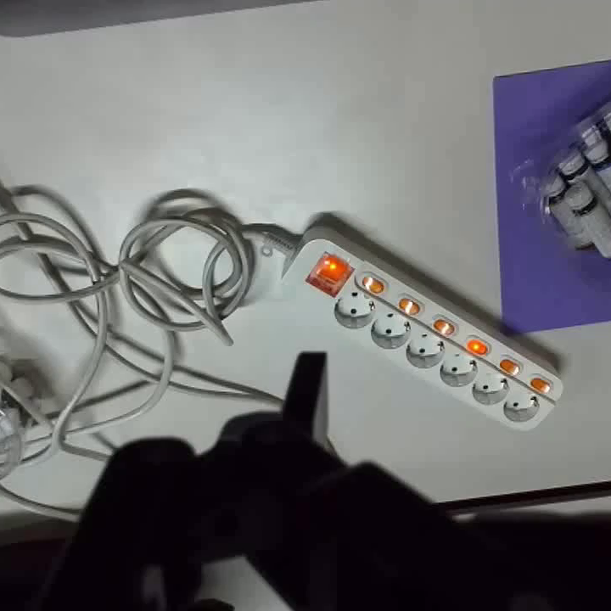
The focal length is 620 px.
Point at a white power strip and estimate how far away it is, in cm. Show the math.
Location: (406, 323)
Endpoints: (401, 368), (442, 298)
Size in the image = sqrt((442 - 401)^2 + (368 - 298)^2) = 81 px
Physical size: about 8.4 cm
Distance = focal length * physical size / size in the image = 620 * 8.4 / 81 = 64.3 cm
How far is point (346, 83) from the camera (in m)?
0.536
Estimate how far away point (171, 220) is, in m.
0.537
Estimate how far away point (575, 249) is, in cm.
61.4
